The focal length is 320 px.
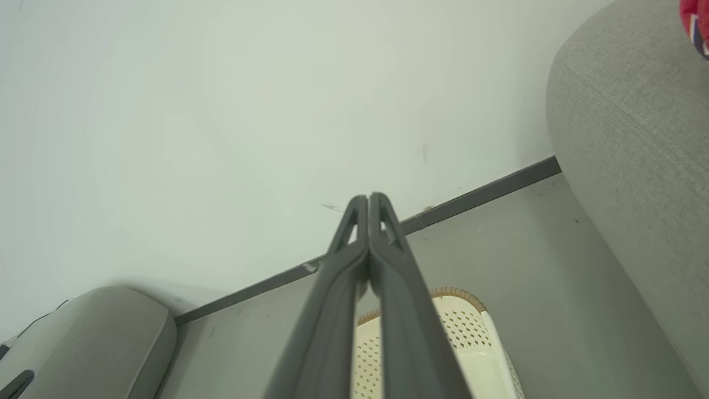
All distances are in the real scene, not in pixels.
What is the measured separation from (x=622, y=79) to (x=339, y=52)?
368mm

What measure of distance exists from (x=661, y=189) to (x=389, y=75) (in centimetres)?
38.9

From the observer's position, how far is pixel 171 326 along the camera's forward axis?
1.066 m

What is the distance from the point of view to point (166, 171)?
0.704m

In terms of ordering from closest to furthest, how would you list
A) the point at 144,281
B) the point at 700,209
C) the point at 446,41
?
the point at 700,209, the point at 446,41, the point at 144,281

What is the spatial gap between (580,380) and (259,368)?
0.675m

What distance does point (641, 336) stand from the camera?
39.4 cm

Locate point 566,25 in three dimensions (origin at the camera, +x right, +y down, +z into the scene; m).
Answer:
(0.300, -0.246, 0.444)

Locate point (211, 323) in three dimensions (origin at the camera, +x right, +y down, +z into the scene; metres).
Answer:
(-0.477, 0.411, 1.068)

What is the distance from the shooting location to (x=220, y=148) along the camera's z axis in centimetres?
64.8

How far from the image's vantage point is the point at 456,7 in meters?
0.442

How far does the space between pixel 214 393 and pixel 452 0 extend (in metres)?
1.003

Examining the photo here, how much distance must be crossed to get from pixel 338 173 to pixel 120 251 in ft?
2.414

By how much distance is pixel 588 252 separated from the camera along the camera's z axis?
0.497 meters

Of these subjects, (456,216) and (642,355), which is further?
(456,216)

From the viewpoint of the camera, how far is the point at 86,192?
77.0 cm

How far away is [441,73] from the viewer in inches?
19.97

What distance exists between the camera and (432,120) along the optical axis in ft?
1.855

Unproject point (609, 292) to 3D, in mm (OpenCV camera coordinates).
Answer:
(357, 130, 446)

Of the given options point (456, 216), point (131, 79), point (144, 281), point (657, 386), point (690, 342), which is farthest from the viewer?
point (144, 281)

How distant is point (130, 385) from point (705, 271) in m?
1.196

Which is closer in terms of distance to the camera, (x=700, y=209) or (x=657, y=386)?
(x=700, y=209)

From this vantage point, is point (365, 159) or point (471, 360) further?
point (365, 159)
